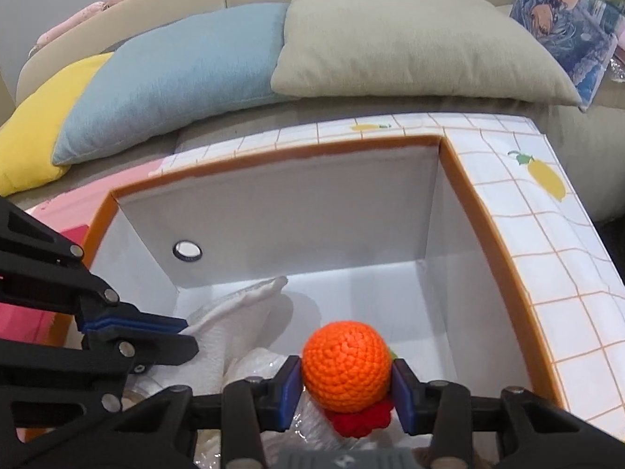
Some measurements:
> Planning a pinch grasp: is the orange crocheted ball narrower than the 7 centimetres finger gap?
Yes.
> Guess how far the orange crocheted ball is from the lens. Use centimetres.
12.7
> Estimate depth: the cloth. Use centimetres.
17.6
